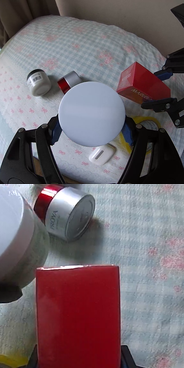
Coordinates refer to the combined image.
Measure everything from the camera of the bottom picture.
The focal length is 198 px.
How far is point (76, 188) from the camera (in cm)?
22.7
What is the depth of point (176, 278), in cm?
18.6
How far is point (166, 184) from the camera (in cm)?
20.8
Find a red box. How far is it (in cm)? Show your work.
Position in the image: (78, 354)
Edge pixels: (38, 358), (120, 356)
Apparent size = √((120 − 38)² + (358 − 356)²) = 82 px
Physical size ≈ 4.1 cm
Depth = focal length × physical size / apparent size = 198 × 4.1 / 82 = 9.9 cm
